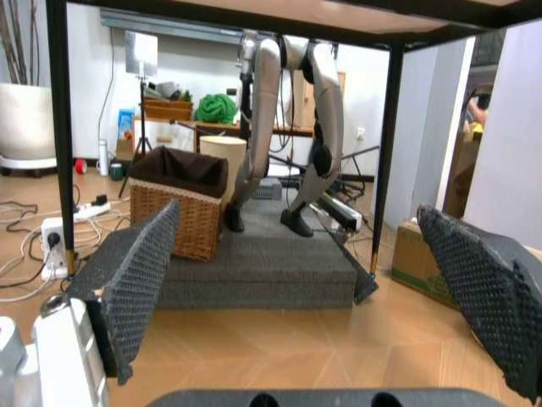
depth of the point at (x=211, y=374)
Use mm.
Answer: The camera is 744 mm from the point at (x=211, y=374).
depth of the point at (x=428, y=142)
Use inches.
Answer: I'd estimate 57.8 in.
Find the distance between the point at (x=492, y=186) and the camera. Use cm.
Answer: I'd estimate 113.9 cm.
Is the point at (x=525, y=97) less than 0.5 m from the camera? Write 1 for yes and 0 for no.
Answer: 0
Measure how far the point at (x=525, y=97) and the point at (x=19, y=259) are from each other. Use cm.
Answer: Around 203.3 cm, point to point.
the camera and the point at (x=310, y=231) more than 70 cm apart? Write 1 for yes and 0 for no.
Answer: 1
